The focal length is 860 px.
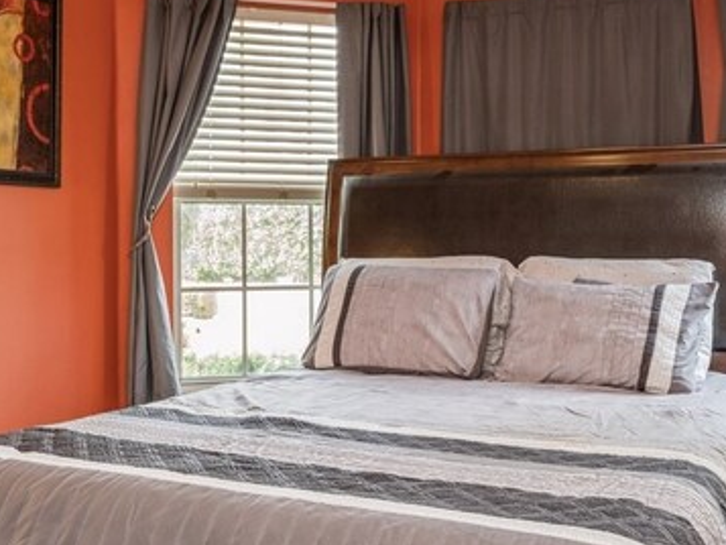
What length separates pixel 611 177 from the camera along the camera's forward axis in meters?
3.42

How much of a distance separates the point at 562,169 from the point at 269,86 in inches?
55.2

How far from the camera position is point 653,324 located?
108 inches

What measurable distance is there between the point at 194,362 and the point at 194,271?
42 cm

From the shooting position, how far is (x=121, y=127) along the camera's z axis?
3775 mm

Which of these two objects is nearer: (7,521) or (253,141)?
(7,521)

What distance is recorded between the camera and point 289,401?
2.43 meters

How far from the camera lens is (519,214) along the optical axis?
3.54m

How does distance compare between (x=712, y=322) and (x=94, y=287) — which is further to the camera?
(x=94, y=287)

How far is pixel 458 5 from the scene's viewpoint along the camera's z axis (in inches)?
158

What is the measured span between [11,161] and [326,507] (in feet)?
7.94

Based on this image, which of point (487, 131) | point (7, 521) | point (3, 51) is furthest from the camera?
point (487, 131)

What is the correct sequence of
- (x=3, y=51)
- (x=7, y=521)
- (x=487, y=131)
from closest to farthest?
(x=7, y=521)
(x=3, y=51)
(x=487, y=131)

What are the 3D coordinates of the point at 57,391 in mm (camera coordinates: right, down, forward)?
(-1279, 498, 3574)

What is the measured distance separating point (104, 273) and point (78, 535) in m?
2.33

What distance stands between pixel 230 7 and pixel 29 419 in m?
1.96

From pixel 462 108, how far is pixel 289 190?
89cm

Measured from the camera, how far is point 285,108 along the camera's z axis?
13.1 feet

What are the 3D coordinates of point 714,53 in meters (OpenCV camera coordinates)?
(1.47, -0.91, 3.62)

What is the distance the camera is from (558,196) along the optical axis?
349 centimetres

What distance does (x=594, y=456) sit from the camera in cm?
180

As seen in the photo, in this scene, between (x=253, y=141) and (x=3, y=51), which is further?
(x=253, y=141)

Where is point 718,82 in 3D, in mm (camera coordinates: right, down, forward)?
(1483, -793, 3605)
